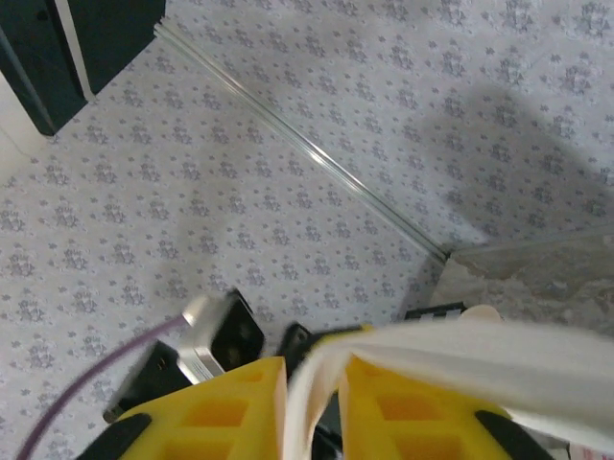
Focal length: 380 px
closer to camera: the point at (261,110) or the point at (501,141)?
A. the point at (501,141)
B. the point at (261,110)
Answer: A.
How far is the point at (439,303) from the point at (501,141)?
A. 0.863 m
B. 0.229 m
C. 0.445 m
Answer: C.
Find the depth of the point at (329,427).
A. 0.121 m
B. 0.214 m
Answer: B.
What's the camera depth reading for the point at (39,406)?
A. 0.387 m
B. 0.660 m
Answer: B.
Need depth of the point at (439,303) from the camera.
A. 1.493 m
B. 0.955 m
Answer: B.
